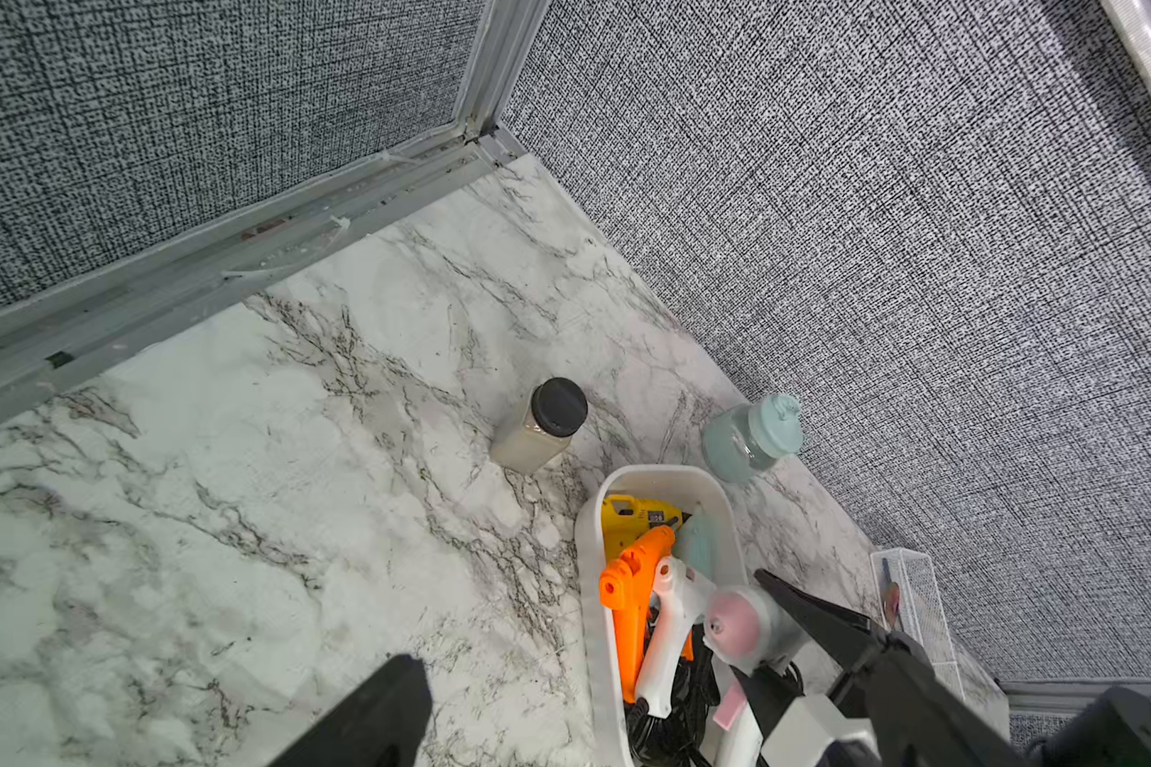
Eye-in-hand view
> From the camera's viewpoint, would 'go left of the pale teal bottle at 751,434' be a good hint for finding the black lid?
yes
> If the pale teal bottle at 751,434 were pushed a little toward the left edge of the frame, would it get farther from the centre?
no
